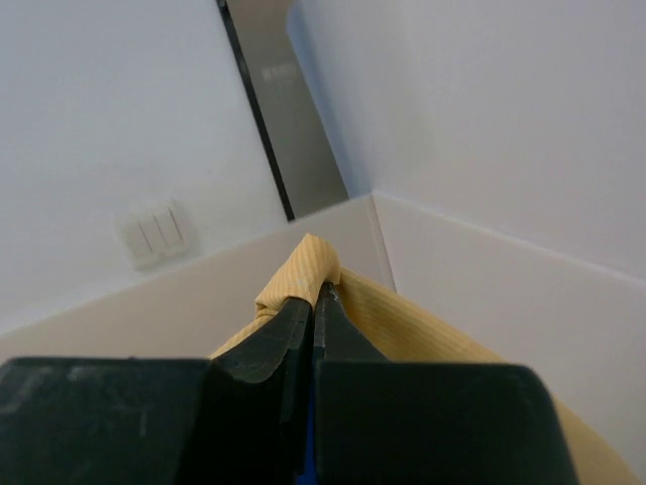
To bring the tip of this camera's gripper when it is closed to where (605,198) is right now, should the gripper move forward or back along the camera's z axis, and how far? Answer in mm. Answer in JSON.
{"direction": "forward", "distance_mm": 119}

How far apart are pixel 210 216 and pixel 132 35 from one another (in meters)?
0.256

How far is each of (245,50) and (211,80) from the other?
0.065 meters

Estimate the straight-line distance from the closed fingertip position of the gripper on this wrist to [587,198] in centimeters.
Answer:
23.5

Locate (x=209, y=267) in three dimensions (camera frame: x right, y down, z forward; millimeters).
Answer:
(-177, 40, 570)

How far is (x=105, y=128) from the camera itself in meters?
0.519

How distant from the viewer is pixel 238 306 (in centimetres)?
59.2

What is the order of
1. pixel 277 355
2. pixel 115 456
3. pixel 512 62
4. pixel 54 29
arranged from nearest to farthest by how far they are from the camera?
pixel 115 456 → pixel 277 355 → pixel 512 62 → pixel 54 29

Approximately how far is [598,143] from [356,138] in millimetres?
382

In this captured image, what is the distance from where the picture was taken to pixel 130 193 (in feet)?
1.788

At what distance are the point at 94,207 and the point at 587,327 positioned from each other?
586 millimetres

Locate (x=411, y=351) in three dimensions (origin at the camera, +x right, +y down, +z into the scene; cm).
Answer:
(2.7, 3.8, 13.4)

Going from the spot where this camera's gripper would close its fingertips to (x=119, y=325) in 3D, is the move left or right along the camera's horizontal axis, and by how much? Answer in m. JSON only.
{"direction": "left", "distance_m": 0.277}

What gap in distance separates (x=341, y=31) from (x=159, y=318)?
0.457 meters

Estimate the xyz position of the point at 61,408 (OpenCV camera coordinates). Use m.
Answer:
(-0.021, 0.013, 0.031)

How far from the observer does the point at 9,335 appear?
48.4cm

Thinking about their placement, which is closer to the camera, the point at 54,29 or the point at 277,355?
the point at 277,355

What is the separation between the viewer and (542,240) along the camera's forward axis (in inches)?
13.26

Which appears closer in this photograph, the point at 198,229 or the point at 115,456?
the point at 115,456

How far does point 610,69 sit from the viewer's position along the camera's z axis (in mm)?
233

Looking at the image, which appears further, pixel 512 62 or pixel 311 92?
pixel 311 92

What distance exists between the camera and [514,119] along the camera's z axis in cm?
31.2

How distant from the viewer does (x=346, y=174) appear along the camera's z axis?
2.273ft

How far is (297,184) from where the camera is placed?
648 millimetres

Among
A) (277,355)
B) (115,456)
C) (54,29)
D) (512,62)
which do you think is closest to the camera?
(115,456)

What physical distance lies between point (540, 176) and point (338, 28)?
1.142ft

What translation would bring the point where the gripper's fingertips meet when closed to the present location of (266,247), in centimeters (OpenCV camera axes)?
(-9.2, -0.8, 44.6)
